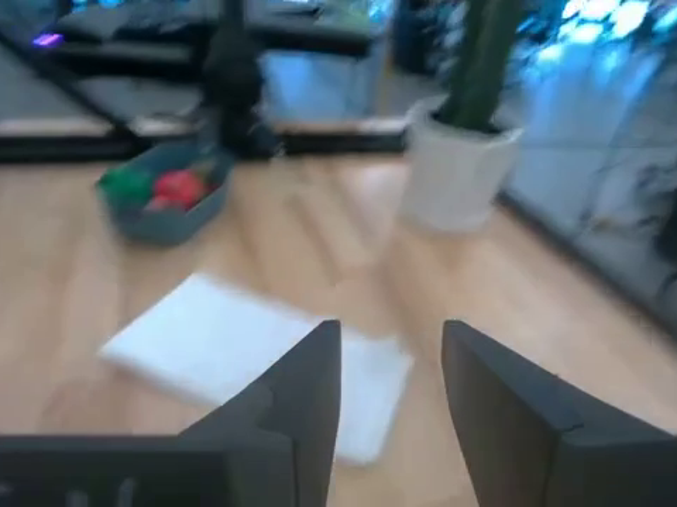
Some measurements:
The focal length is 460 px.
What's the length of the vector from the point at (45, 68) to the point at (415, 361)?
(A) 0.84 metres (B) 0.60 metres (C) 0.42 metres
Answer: B
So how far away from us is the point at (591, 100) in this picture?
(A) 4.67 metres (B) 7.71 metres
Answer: A
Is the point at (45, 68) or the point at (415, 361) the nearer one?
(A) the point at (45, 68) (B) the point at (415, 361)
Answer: B
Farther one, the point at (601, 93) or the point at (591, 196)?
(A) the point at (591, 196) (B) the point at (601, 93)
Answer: B
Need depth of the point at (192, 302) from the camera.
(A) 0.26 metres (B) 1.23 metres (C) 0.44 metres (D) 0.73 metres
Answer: C
